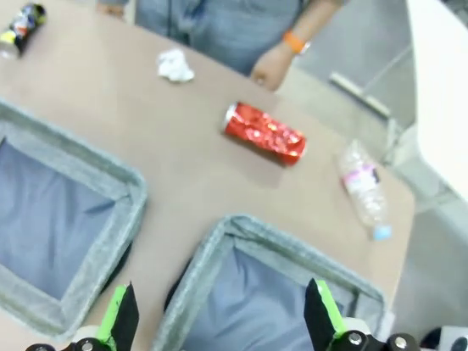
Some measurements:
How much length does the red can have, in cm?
I make the red can about 12.8 cm.
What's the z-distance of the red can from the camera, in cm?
43.3 cm from the camera.
